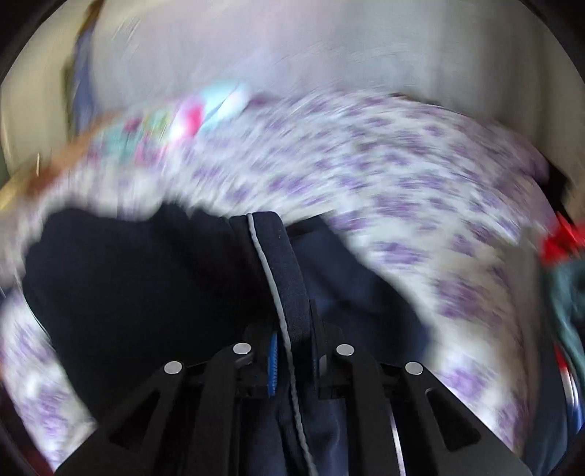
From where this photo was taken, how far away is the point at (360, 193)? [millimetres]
Maybe 322 mm.
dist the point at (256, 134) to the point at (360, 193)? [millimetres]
Just about 353 mm.
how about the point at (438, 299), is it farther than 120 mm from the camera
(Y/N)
Y
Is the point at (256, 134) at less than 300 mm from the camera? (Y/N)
N
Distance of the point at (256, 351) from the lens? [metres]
The camera is 0.078 m from the point at (256, 351).
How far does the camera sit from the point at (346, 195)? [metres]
Its depth is about 0.316 m.
